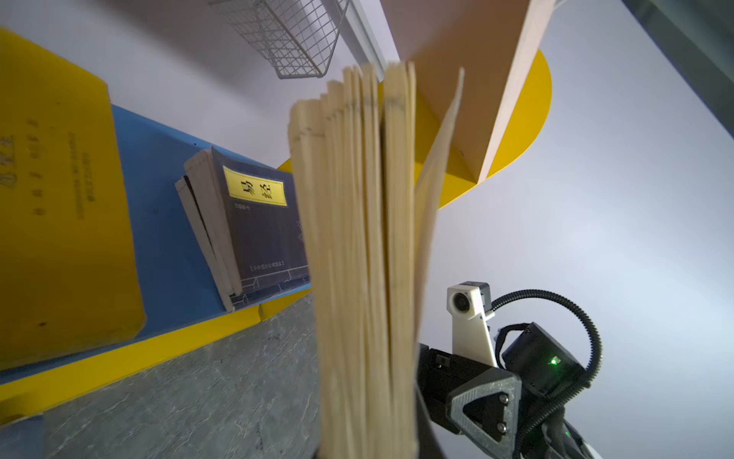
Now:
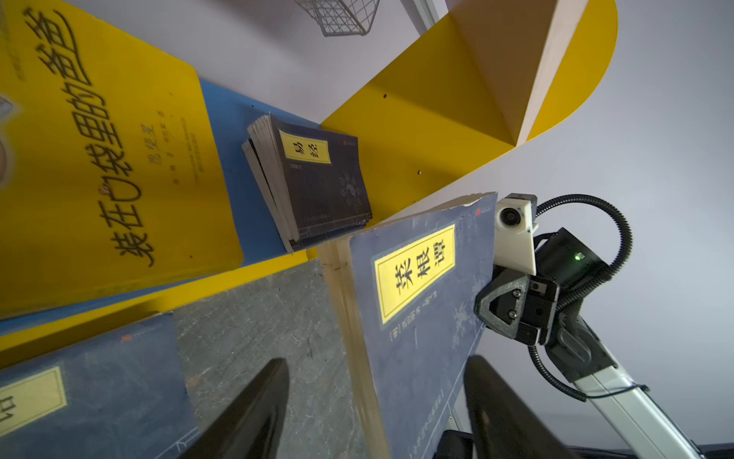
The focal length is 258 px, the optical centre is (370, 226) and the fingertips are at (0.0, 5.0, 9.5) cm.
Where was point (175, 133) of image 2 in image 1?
[54, 150]
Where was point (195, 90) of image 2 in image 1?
[100, 105]
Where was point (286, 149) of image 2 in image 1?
[230, 187]
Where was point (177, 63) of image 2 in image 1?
[78, 70]
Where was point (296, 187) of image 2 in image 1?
[241, 230]
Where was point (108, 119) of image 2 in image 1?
out of view
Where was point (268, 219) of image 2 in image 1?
[204, 271]
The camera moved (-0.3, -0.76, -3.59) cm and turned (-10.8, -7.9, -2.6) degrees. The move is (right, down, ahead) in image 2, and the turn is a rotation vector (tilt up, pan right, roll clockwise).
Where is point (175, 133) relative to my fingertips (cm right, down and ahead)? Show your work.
Same point in image 1: (54, 150)
Lens distortion: small
Without the rotation = (54, 150) rotated by (10.8, 7.9, 2.6) degrees = (116, 96)
Parallax in x = 116 − 175 = -59 px
Pixels from centre = 116 − 370 = -254 px
Depth = (focal length × move right − pixels from centre × move ahead) / parallax = (258 × (-0.3) − (-254) × (-3.59)) / (-59) = (-77.4 − 911.86) / (-59) = -989.26 / (-59) = 16.8 cm
Right of the camera ≈ -12.7 cm
Down from the camera ≈ -5.7 cm
From the fingertips = (right, down, depth) − fingertips = (-12.7, -5.7, 16.8) − (0.0, 5.0, 9.5) = (-12.7, -10.7, 7.3) cm
Would closing now pinch that exact spot? no
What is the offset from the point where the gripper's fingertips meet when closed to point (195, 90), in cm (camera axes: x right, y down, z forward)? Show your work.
Same point in image 1: (100, 105)
Lens distortion: small
Without the rotation = (100, 105) rotated by (10.8, 7.9, 2.6) degrees = (148, 48)
Parallax in x = 148 − 195 = -47 px
Pixels from centre = 148 − 370 = -222 px
Depth = (focal length × move right − pixels from centre × move ahead) / parallax = (258 × (-0.3) − (-222) × (-3.59)) / (-47) = (-77.4 − 796.98) / (-47) = -874.38 / (-47) = 18.6 cm
Right of the camera ≈ -12.7 cm
Down from the camera ≈ -9.2 cm
From the fingertips = (right, down, depth) − fingertips = (-12.7, -9.2, 18.6) − (0.0, 5.0, 9.5) = (-12.7, -14.2, 9.1) cm
Would closing now pinch that exact spot? no
